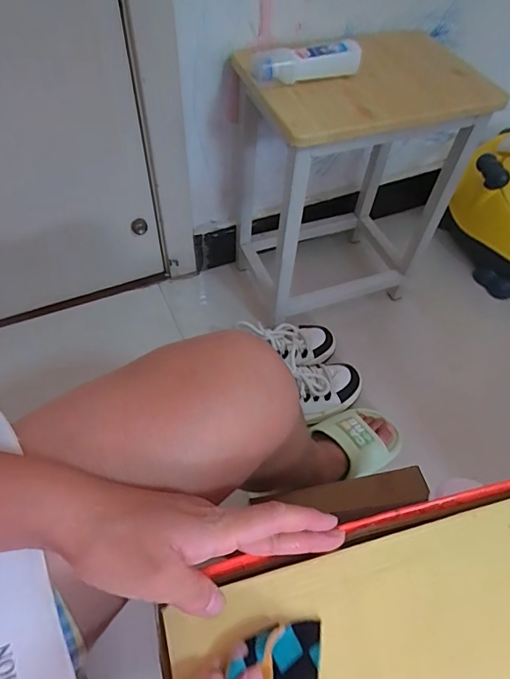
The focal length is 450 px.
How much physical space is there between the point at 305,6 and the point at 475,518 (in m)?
0.715

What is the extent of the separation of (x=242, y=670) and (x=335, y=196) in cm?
95.7

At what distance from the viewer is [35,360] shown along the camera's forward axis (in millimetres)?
930

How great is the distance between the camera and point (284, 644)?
0.248 metres

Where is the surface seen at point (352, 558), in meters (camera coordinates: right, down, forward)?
(0.060, 0.136, 0.280)

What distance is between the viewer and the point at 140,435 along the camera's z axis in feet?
0.926

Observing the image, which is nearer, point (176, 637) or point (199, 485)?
point (176, 637)

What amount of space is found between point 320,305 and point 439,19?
1.761 ft

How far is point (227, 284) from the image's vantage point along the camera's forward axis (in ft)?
3.362

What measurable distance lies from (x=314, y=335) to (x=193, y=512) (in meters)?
0.629

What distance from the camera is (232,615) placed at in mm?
264

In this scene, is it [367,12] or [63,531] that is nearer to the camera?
[63,531]

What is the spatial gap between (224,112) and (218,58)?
8.0 centimetres

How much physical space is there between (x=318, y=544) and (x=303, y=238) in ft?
2.619

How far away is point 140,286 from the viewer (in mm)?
971

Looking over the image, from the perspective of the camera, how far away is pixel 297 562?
0.279 m

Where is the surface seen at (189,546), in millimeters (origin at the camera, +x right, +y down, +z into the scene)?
(-34, 107, 233)

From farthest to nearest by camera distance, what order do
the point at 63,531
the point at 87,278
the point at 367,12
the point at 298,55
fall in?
the point at 87,278 > the point at 367,12 > the point at 298,55 > the point at 63,531

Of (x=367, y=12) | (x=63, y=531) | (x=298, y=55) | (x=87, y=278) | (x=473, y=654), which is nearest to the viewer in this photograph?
(x=63, y=531)

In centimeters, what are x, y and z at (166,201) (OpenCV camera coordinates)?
(-16.2, -25.4, 82.5)

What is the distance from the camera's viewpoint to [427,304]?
104.8cm

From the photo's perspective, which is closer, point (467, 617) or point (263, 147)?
point (467, 617)

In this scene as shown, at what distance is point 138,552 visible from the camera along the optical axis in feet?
0.725
